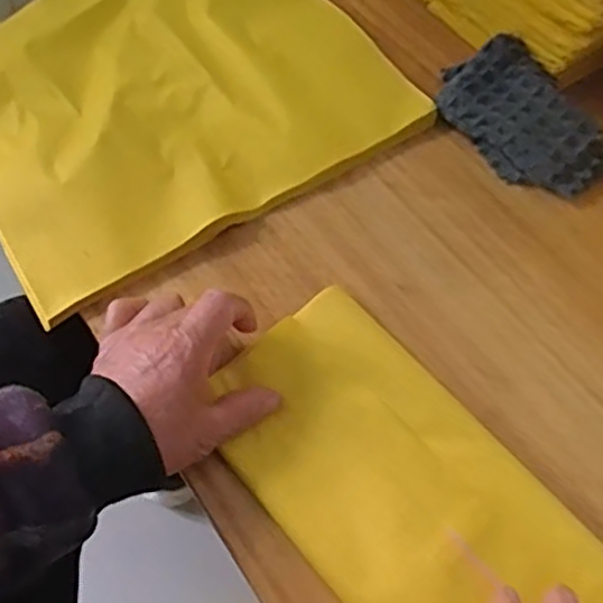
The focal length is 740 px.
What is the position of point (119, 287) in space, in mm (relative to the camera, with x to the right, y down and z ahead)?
(-114, -9, 452)

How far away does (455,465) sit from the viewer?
40.3 cm

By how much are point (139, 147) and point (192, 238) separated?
79mm

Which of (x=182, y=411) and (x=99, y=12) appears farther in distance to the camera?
(x=99, y=12)

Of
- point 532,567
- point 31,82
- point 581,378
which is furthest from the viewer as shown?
point 31,82

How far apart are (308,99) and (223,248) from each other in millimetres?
124

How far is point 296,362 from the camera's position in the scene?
431 mm

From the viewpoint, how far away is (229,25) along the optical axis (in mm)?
542

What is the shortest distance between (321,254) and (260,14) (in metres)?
0.196

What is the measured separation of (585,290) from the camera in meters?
0.470

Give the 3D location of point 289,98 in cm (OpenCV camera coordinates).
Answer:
(-1.0, -14.0, 51.8)

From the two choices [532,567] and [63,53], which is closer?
[532,567]

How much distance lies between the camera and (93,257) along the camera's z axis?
449mm

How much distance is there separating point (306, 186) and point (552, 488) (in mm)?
232

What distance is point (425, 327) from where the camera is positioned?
0.451 metres

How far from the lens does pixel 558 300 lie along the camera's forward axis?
0.465 meters

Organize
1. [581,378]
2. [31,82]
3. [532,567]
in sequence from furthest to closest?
[31,82], [581,378], [532,567]

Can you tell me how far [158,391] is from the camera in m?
0.372

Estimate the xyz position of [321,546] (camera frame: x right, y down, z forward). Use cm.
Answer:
(0.9, 12.6, 38.3)

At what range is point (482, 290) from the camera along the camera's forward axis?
0.466 metres

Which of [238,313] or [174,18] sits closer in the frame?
[238,313]

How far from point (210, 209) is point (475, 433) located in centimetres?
21.0

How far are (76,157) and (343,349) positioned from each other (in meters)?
0.216
